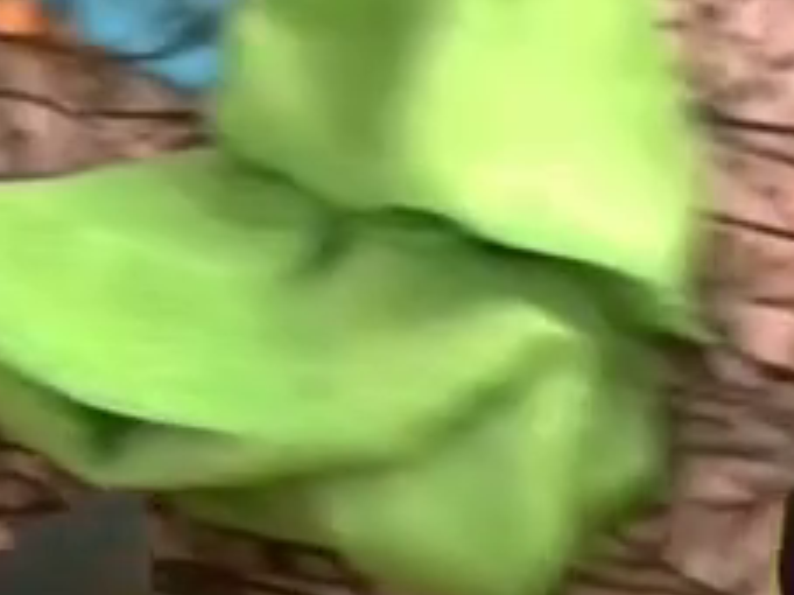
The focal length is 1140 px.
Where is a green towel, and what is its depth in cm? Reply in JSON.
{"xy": [316, 323], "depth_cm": 32.3}
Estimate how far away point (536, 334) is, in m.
0.315
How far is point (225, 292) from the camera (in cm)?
32.5
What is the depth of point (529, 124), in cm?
32.6
